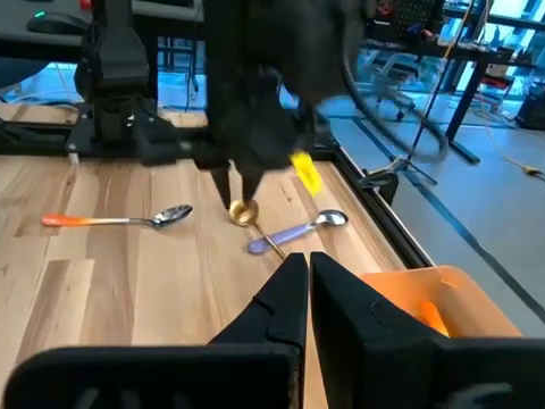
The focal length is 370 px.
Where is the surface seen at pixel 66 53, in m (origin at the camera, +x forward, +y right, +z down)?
(0.826, -0.465, -0.339)

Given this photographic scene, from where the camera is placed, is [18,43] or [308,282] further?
[18,43]

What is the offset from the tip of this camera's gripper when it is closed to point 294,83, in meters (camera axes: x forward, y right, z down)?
(0.123, 0.003, -0.095)

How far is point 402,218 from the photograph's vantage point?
214.6 cm

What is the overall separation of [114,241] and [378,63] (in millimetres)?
3338

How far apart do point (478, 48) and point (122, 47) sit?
8.688 feet

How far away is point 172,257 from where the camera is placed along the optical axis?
1.361 feet

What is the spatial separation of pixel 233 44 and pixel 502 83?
4500 millimetres

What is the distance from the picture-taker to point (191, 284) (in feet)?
1.27

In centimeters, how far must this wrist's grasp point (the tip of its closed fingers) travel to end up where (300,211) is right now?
41.7

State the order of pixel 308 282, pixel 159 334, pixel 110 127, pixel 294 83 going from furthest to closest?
1. pixel 110 127
2. pixel 159 334
3. pixel 294 83
4. pixel 308 282

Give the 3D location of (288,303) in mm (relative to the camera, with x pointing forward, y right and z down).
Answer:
(72, 3, 19)

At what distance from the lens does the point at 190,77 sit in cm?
332.6

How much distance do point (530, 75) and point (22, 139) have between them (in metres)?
5.27

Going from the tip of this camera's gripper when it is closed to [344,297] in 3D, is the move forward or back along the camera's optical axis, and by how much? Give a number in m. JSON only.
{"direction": "back", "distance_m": 0.034}

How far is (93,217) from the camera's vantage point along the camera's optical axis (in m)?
0.45

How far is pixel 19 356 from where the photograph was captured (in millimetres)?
299

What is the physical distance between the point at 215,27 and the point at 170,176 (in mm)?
313

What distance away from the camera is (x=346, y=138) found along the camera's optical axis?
2905 mm

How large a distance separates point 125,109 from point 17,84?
1543 millimetres

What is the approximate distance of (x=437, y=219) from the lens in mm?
2191

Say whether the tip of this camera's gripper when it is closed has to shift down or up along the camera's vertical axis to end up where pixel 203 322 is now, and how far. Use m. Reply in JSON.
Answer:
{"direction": "down", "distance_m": 0.094}

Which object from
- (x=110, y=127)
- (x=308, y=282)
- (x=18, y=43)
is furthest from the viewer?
(x=18, y=43)

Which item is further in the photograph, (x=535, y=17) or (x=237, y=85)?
(x=535, y=17)

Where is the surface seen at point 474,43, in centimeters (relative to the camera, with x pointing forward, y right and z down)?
(248.5, 137.4, -109.6)

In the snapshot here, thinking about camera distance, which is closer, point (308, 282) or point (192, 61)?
point (308, 282)

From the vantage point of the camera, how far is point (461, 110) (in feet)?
10.19
